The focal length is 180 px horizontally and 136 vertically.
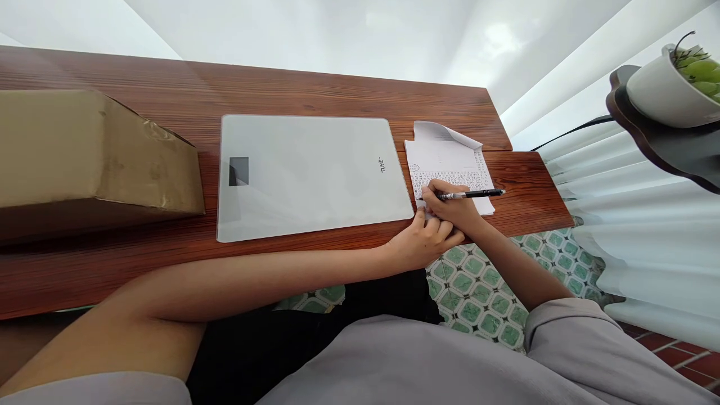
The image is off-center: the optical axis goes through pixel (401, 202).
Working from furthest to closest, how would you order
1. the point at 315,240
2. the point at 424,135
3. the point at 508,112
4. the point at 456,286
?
the point at 456,286 → the point at 508,112 → the point at 424,135 → the point at 315,240

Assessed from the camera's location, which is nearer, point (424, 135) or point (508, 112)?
point (424, 135)

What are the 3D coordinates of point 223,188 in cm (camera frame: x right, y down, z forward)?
(-24.4, -2.5, 24.3)

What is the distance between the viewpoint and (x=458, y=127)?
40.0 cm

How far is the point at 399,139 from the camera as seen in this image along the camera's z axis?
35.3cm

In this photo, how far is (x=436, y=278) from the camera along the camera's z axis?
0.772m

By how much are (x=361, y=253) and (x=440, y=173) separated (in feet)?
0.785

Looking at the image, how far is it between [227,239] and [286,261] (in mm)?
96

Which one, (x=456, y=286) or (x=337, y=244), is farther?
(x=456, y=286)

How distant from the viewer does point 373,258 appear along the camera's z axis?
0.226 m

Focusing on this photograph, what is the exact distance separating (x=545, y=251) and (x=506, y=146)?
938 millimetres

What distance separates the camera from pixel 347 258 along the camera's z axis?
0.219 meters

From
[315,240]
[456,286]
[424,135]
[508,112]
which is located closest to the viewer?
[315,240]

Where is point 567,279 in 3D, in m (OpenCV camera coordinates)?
(0.873, 0.535, 0.937)

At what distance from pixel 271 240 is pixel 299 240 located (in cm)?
3.7

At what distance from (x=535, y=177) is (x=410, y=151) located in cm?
30.0

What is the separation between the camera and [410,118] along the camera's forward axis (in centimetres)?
37.4

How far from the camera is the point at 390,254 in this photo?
0.234m

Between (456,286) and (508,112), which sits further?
(456,286)

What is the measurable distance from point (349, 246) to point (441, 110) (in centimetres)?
42.7

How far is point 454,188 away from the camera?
10.24 inches

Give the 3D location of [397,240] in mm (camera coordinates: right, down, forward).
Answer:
(-5, 70, 249)

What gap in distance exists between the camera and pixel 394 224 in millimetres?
299
